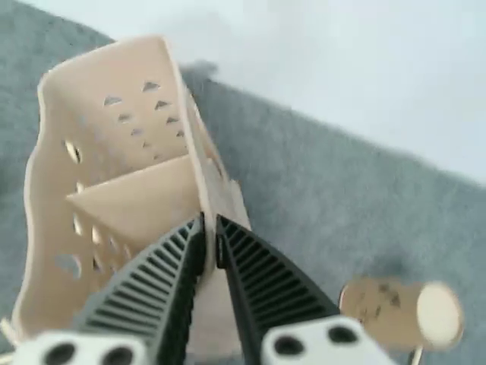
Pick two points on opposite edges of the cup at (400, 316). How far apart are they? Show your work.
Physical span ≈ 5.7 cm
Edges: (397, 350), (404, 283)
Span in the image = √((404 - 397)² + (350 - 283)²) = 67 px
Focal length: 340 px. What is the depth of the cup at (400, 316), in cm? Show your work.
Distance = focal length × physical span / span in the image = 340 × 5.7 / 67 = 28.9 cm
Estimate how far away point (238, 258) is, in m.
0.106
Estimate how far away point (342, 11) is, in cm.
28.4
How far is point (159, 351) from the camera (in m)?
0.072
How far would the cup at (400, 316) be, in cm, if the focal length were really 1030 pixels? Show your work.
Distance = focal length × physical span / span in the image = 1030 × 5.7 / 67 = 87.6 cm
